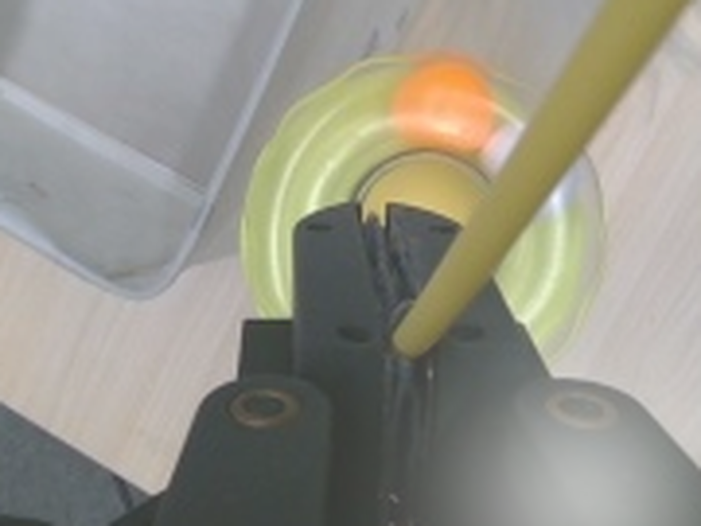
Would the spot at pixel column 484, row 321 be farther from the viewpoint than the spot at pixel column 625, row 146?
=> No.
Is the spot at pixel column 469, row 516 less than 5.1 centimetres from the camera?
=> No.
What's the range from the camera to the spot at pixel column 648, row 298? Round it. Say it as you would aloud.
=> Forty-five centimetres.
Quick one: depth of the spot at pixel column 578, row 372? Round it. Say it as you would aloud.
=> Forty-six centimetres.
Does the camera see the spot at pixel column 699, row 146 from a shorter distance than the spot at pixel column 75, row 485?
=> Yes.
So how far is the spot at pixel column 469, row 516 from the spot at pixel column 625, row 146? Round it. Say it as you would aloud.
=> Thirty-nine centimetres.
